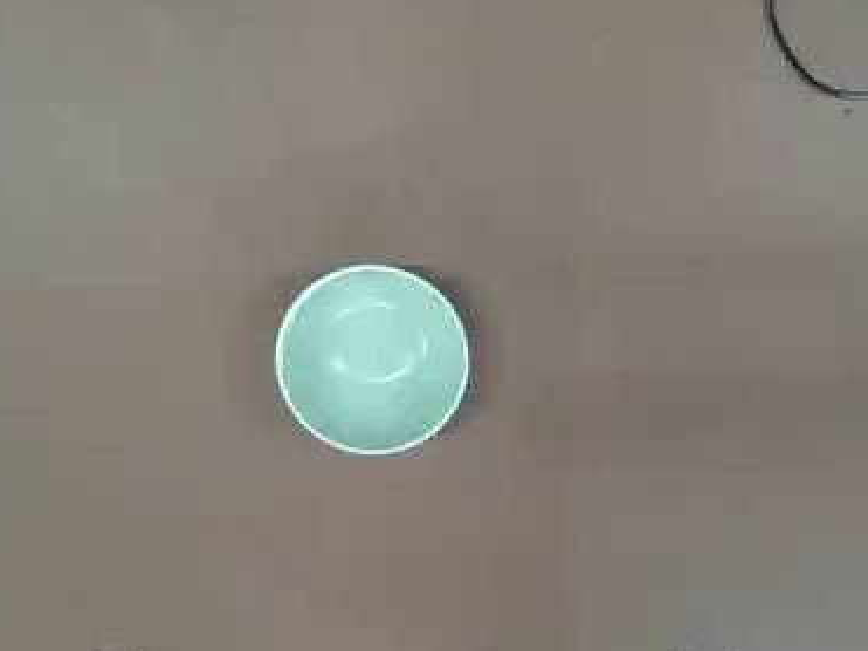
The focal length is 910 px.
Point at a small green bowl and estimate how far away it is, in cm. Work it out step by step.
Pixel: (370, 347)
Opposite edges: (277, 360), (469, 360)
Apparent span = 469 - 277 = 192 px
Physical span ≈ 12.2 cm
Distance = focal length * physical span / apparent span = 910 * 12.2 / 192 = 57.8 cm
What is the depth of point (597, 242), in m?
0.611
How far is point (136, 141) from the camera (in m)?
0.586
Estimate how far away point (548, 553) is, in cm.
65.3
